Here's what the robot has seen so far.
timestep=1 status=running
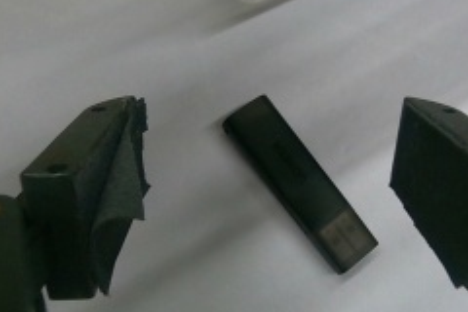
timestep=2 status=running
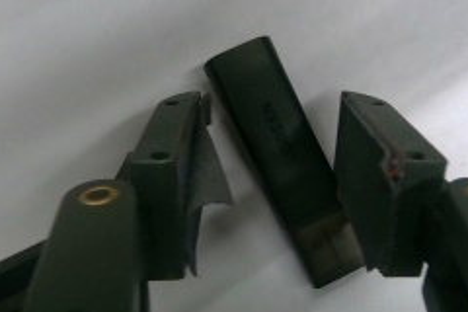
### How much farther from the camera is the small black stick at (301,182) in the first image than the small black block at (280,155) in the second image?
2.7 cm

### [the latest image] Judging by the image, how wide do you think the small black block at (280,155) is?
About 1.7 cm

